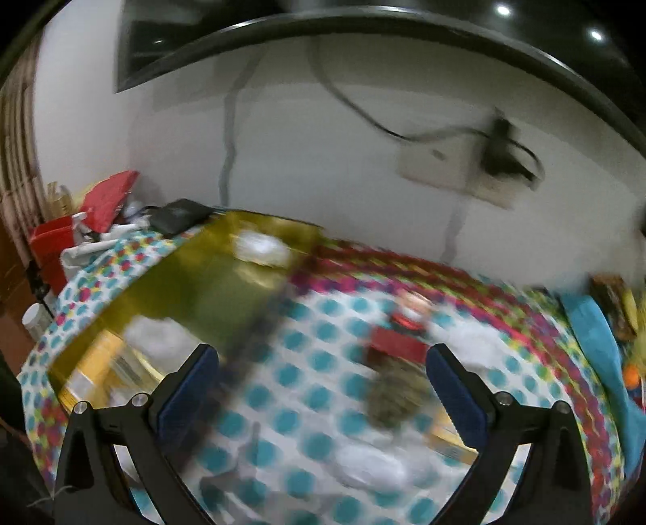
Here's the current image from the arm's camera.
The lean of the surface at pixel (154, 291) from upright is 0 deg.
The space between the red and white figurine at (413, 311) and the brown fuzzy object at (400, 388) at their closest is 5 cm.
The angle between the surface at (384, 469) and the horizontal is 5 deg.
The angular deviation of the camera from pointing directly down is 54 deg.
